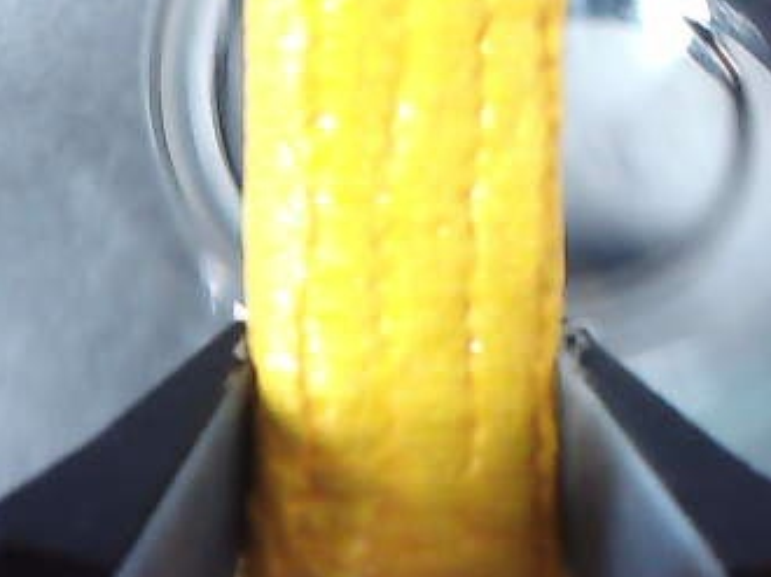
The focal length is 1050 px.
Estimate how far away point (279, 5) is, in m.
0.111
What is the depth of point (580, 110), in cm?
40.9
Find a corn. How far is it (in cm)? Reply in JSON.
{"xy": [403, 122], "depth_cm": 10.8}
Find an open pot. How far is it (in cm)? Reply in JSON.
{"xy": [748, 54], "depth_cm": 38.3}
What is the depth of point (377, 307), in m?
0.108
